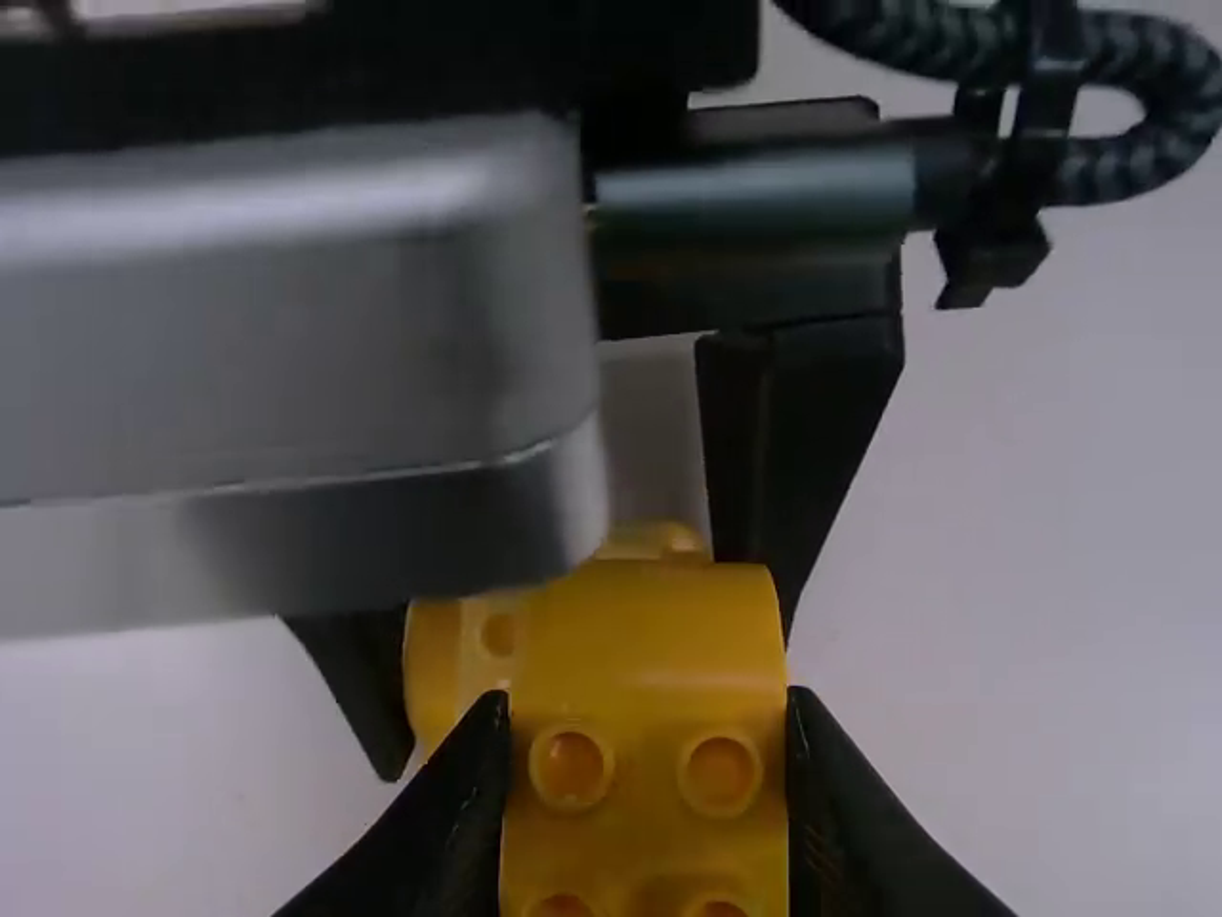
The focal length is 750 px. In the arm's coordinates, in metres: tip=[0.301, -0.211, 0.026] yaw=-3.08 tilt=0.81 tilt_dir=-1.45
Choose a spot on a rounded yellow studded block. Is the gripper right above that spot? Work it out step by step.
Rounded yellow studded block: pixel (650, 631)
Going straight down, the gripper lands at: (631, 736)
Error right in the picture ≈ 0.004 m
Error up in the picture ≈ 0.012 m
Picture right, in the arm's axes = (cos(yaw), sin(yaw)) = (cos(-3.08), sin(-3.08)) = (-0.998, -0.062)
Picture up, in the arm's axes = (-sin(yaw), cos(yaw)) = (0.062, -0.998)
Move = error right * picture right + error up * picture up = 0.004 * (-0.998, -0.062) + 0.012 * (0.062, -0.998) = (-0.003, -0.012) m
Goal = tip + move = (0.301, -0.211) + (-0.003, -0.012) = (0.298, -0.223) m
Distance to move = sqrt((-0.003)^2 + (-0.012)^2) = 0.012 m
Lined up (within 0.02 m)? 0.012 < 0.02, so yes
